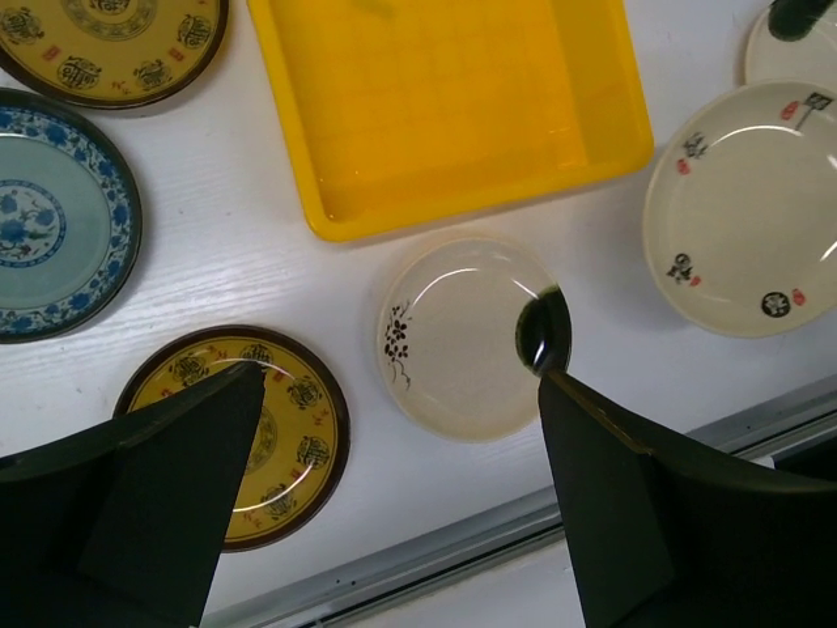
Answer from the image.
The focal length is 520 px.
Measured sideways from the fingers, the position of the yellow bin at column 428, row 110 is 1.1 centimeters to the right.
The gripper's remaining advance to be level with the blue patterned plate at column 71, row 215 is 17.2 centimeters.
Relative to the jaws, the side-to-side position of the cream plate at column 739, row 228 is 20.7 centimeters to the right.
